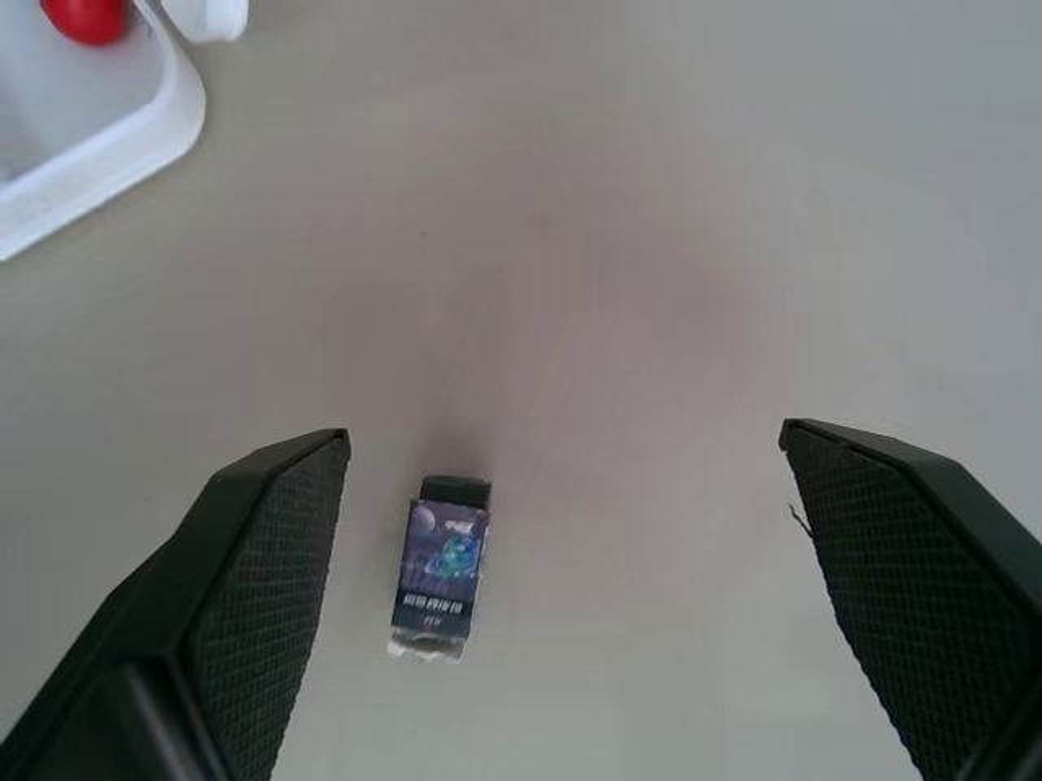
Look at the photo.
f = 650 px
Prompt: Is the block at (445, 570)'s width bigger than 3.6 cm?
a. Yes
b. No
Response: b.

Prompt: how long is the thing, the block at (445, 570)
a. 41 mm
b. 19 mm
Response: a.

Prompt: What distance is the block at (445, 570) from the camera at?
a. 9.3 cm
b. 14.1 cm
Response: b.

